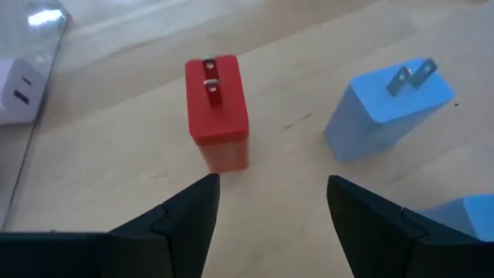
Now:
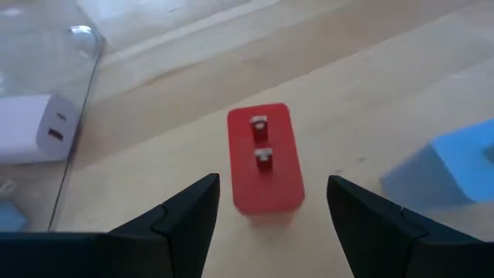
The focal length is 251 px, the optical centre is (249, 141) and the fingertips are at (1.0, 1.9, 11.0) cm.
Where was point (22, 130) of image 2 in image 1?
out of view
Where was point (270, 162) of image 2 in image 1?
[219, 97]
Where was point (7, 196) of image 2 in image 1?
out of view
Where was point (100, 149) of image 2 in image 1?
[68, 114]
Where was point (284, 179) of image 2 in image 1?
[232, 112]
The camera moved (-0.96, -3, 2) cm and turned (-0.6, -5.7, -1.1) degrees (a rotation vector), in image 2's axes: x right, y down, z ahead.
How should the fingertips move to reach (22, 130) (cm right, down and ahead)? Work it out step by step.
Same point in image 1: out of view, so can't triangulate
Depth by eye ≈ 14.8 cm
Right of the camera ≈ -13.6 cm
Down from the camera ≈ -0.6 cm
From the fingertips = (right, down, depth) − fingertips = (-13.6, -0.6, 14.8) − (1.0, 1.9, 11.0) = (-14.6, -2.5, 3.8) cm
If I closed now, would that point be between the fingertips? no
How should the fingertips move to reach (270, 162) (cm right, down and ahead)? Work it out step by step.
Same point in image 1: (219, 97)
Lens distortion: small
Corrected for the turn = (219, 97) rotated by (0.6, 5.7, 1.1) degrees = (245, 94)
Parallax in y = 94 − 162 = -68 px
Pixels from centre = 94 − 141 = -47 px
Depth = (focal length × move down − pixels from centre × move ahead) ÷ parallax = (251 × (-3) − (-47) × 2) ÷ (-68) = (-753 − (-94)) ÷ (-68) = -659 ÷ (-68) = 9.7 cm
Right of the camera = (x − centre x) × depth ÷ focal length = (270 − 249) × 9.7 ÷ 251 = 0.8 cm
Down from the camera = (y − centre y) × depth ÷ focal length = (162 − 141) × 9.7 ÷ 251 = 0.8 cm
From the fingertips = (right, down, depth) − fingertips = (0.8, 0.8, 9.7) − (1.0, 1.9, 11.0) = (-0.2, -1.1, -1.3) cm
If I closed now, would that point be between the fingertips? maybe
